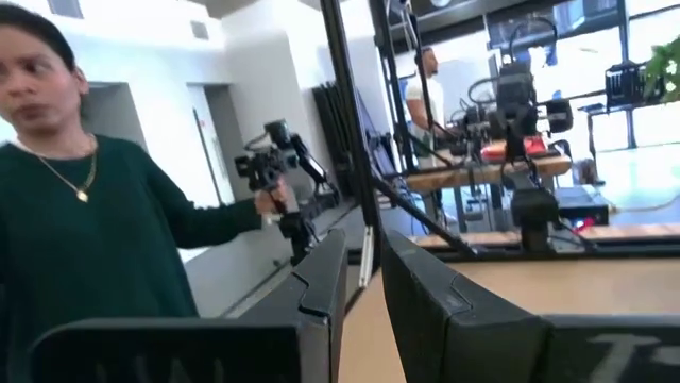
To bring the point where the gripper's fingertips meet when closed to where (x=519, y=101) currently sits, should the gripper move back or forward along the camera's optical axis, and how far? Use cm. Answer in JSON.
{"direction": "forward", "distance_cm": 55.1}

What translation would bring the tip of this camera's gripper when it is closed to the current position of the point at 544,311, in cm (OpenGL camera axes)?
(35.0, -18.9, -48.8)

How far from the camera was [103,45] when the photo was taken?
2.717 meters

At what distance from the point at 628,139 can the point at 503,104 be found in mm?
3171

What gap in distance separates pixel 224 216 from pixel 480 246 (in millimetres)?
645

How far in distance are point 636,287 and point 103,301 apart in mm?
957

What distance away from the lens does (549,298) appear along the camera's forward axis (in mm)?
627

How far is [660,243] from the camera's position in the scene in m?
0.692

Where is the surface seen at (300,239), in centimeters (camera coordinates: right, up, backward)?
(-13.1, -15.5, -113.3)

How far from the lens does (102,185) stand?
66.6cm

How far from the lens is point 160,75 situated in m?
3.086

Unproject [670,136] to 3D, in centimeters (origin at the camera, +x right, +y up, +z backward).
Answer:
(281.1, 47.7, -288.1)

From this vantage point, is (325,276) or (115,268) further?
(115,268)

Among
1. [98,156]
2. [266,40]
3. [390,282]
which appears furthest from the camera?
[266,40]

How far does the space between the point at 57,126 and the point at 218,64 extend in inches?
130.51

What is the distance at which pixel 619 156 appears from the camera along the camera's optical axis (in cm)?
298.8

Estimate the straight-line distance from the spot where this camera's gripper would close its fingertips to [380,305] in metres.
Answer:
0.684

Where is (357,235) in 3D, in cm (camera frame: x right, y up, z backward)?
(5.3, -12.7, -102.0)

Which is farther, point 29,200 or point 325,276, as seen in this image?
point 29,200

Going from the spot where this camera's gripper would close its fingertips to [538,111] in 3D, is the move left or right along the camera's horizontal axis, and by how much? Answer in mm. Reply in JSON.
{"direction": "right", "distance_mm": 371}

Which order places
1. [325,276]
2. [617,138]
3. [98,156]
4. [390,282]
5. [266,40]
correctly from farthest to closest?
1. [266,40]
2. [617,138]
3. [98,156]
4. [390,282]
5. [325,276]

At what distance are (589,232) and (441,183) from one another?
1.049 metres

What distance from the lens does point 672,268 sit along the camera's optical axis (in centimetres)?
62.6

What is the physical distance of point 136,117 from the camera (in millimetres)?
2869

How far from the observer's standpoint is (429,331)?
0.068 m

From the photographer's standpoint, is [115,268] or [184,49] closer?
[115,268]

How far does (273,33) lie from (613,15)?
3.025 meters
